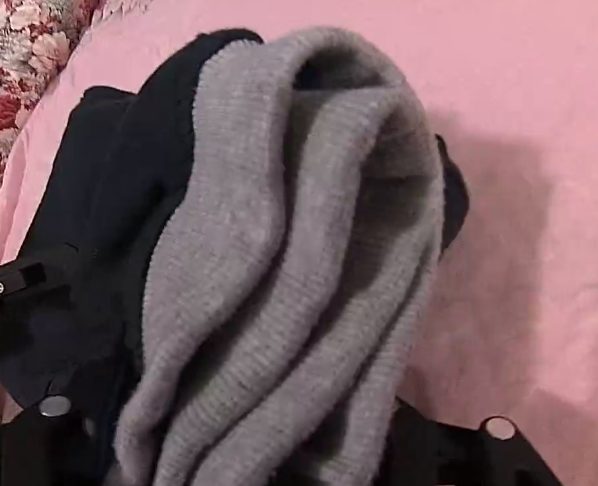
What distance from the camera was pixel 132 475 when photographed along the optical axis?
6.2 cm

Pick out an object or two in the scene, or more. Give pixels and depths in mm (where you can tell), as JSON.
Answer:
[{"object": "floral bolster", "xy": [7, 44], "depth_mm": 484}, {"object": "pants", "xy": [279, 296], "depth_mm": 61}, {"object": "pink floral bedsheet", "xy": [557, 70]}]

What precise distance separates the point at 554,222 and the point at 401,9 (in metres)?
0.14

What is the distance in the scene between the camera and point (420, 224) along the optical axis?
0.07m

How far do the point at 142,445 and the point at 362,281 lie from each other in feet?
0.16

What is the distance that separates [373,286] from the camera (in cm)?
6.8

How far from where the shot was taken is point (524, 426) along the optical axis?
95 millimetres

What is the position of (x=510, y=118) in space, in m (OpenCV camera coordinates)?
(0.085, -0.046, 0.139)

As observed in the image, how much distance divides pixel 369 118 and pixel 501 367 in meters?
0.09

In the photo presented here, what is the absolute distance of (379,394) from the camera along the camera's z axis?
2.67 inches

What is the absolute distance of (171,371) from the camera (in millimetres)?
61

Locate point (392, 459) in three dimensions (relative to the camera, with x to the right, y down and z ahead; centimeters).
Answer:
(1.9, 4.0, 6.7)

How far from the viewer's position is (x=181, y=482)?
0.210 feet

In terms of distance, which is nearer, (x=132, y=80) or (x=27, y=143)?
(x=132, y=80)

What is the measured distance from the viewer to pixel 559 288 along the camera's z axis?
0.11 meters

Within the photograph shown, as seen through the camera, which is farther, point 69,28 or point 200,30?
point 69,28

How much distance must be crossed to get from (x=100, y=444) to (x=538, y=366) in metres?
0.11

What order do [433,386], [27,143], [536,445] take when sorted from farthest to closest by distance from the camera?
[27,143], [433,386], [536,445]
